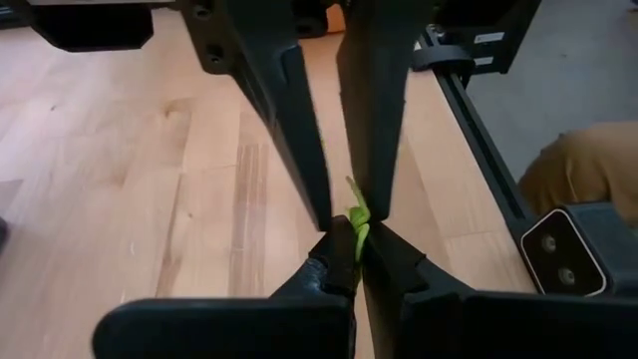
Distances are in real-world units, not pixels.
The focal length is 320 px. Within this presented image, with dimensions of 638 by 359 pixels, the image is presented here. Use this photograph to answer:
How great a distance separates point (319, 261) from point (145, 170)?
248mm

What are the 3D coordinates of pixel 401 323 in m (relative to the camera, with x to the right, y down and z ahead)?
(0.015, 0.027, 0.061)

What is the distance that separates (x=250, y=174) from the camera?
0.256 metres

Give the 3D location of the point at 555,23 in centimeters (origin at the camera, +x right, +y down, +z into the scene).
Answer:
(134.0, -91.4, 183.0)

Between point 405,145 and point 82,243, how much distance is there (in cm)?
25.4

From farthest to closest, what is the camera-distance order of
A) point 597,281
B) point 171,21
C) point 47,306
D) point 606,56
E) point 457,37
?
point 606,56 > point 457,37 > point 171,21 > point 47,306 > point 597,281

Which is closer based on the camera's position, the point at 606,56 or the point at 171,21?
the point at 171,21

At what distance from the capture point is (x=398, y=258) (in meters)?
0.075

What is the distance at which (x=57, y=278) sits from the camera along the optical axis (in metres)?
0.218

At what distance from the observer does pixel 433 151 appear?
9.98 inches

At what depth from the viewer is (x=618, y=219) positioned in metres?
0.150

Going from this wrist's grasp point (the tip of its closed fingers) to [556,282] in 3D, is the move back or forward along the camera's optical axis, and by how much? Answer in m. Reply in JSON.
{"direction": "forward", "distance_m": 0.055}

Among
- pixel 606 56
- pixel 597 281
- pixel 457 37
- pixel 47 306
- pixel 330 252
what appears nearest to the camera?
pixel 330 252

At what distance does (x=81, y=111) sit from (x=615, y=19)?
8.383 ft

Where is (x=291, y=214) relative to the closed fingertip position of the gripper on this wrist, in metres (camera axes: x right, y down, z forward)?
(-0.031, 0.003, 0.121)

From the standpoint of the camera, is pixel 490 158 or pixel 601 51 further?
pixel 601 51

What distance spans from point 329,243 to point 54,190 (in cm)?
28.9

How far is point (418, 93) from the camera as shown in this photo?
0.970 ft

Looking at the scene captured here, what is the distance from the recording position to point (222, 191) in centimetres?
24.9

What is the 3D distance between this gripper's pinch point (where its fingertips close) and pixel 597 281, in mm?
119

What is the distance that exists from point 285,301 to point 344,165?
22.0 cm

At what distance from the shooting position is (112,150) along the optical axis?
0.947ft

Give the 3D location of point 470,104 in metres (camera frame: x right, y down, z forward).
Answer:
(0.130, -0.069, 0.282)

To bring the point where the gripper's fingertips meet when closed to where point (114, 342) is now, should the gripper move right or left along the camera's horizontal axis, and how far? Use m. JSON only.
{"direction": "left", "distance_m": 0.034}

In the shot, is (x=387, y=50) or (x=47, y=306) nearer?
(x=387, y=50)

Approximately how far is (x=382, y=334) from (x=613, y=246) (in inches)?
5.28

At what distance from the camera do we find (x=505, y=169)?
0.238 metres
